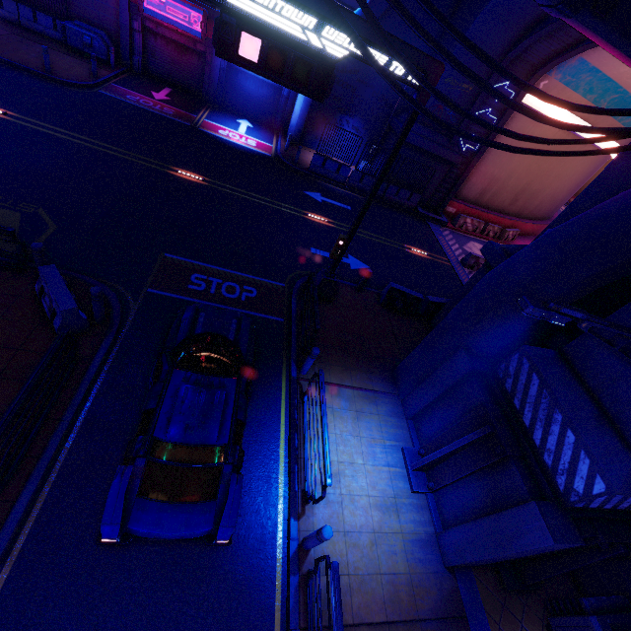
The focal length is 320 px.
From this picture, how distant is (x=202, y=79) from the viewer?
2152cm

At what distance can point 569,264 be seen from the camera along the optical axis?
6242 mm

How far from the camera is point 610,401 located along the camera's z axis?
549cm

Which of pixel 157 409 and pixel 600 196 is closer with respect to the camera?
pixel 157 409

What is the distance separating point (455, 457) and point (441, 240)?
633 inches

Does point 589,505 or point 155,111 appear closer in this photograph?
point 589,505

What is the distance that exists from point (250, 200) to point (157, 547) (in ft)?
43.7

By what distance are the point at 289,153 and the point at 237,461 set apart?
19807 mm

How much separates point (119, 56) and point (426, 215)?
2226 centimetres

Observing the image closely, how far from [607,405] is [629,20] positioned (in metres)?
5.98

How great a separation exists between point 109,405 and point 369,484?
611 centimetres

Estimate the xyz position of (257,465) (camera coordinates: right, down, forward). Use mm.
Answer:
(-1290, 3362, 7055)

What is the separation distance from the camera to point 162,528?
4.67 m

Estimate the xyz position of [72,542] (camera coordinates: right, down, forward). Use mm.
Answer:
(-3999, 3739, 5191)

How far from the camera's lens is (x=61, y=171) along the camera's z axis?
37.2ft

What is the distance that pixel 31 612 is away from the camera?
456 cm

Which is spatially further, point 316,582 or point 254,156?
point 254,156

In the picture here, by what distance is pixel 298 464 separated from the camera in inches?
284

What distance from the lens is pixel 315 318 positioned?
886cm

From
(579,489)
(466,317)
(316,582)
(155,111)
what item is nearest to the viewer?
(579,489)

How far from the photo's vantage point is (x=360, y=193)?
20.4m

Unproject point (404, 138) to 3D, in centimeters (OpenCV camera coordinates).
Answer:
(230, -456, 812)

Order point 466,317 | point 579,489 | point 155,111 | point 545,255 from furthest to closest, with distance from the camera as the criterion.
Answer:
point 155,111 > point 466,317 > point 545,255 > point 579,489
